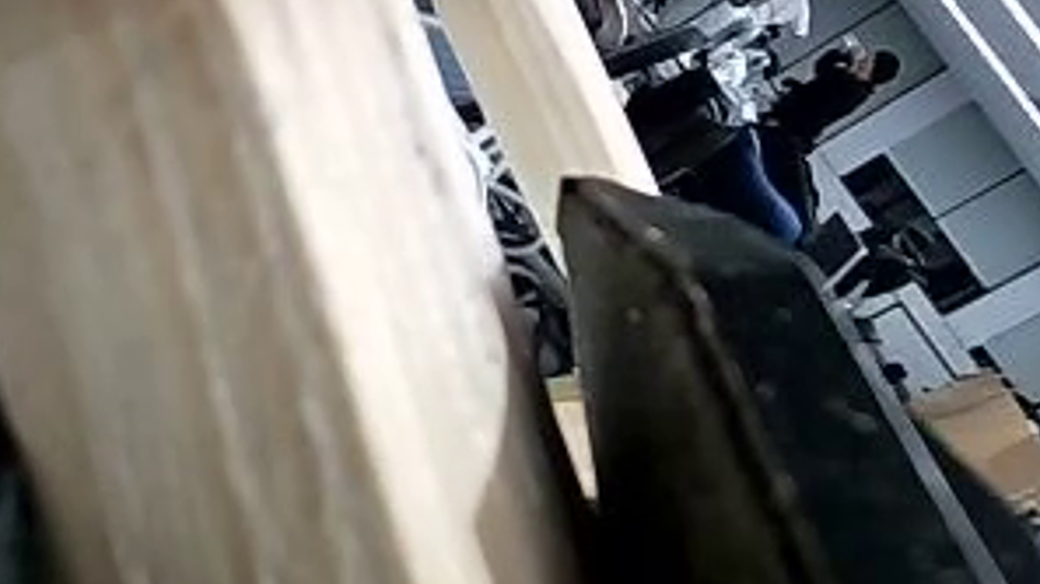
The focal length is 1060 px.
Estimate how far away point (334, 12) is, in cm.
6.7
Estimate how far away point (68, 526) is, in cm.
6.0
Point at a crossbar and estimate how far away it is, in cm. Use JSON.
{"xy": [271, 435], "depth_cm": 5.8}
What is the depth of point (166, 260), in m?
0.059
